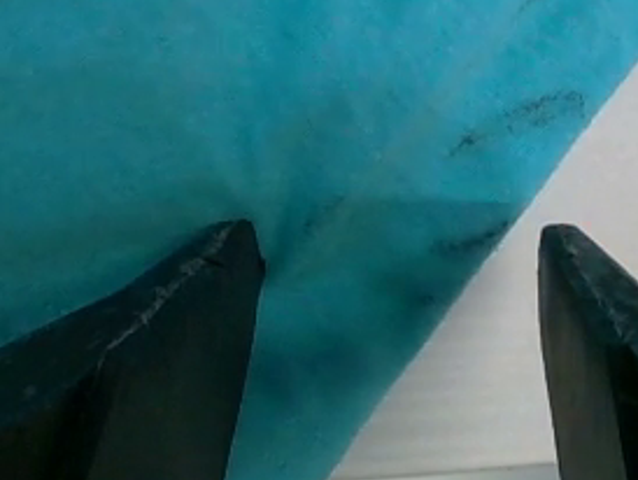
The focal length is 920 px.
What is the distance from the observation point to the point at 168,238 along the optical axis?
144 mm

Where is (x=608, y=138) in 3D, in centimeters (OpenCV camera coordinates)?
(5.3, -1.8, 16.1)

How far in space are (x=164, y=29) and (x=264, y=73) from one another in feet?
0.052

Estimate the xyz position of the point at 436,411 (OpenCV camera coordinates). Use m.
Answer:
(0.023, 0.032, 0.178)

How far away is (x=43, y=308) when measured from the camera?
0.470 feet

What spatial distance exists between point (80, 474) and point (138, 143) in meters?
0.065

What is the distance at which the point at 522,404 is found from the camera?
183 millimetres

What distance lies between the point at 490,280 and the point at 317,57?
0.183ft

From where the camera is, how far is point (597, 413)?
9.1 cm

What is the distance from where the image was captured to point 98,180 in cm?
13.8

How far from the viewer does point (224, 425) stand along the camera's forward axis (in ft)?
0.442

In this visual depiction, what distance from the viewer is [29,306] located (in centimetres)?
14.3

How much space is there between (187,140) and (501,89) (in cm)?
5.1

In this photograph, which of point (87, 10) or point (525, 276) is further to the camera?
point (525, 276)

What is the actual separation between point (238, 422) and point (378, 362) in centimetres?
2.5

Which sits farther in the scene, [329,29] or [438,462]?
[438,462]

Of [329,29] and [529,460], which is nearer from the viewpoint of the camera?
[329,29]

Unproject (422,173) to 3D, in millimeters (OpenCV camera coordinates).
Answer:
(17, -11, 149)

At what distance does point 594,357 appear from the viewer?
92mm

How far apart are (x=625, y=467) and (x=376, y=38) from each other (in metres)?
0.081

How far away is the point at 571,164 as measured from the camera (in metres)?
0.161
